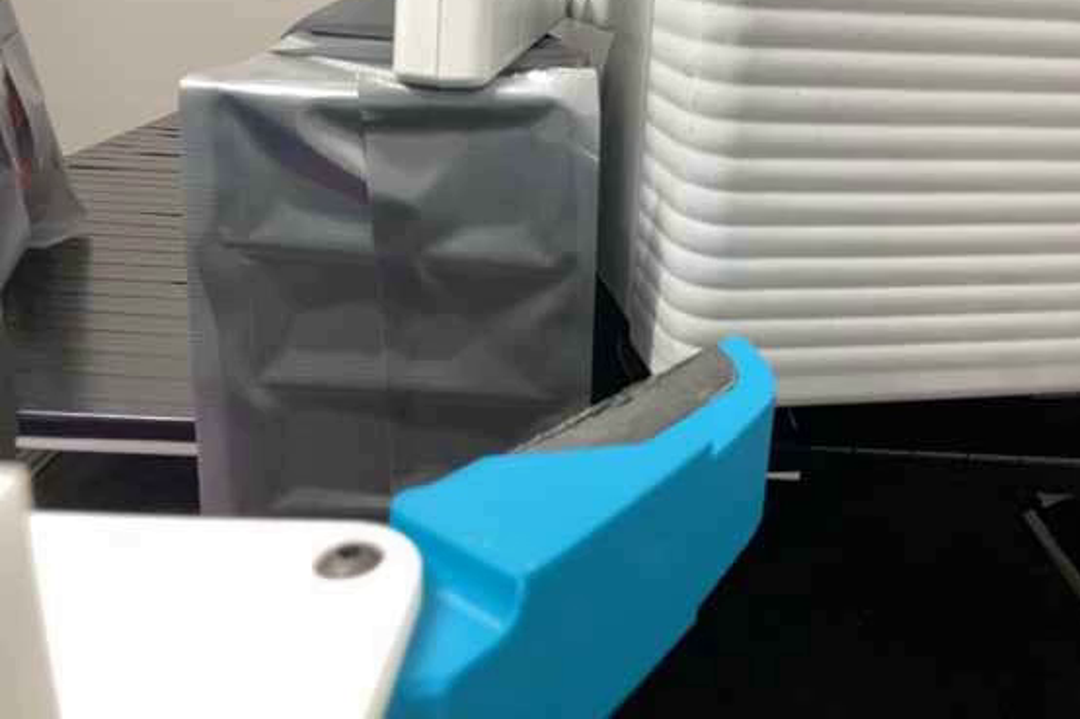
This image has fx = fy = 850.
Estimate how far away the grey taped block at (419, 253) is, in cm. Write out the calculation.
Physical size ~ 9.9 cm
Edges: (188, 263), (595, 247)
Size in the image = sqrt((595 - 188)**2 + (263 - 247)**2) = 407 px
Distance from the camera = focal length * physical size / size in the image = 850 * 9.9 / 407 = 20.7 cm
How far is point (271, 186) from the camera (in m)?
0.20
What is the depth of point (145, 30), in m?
0.91
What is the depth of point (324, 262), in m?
0.21
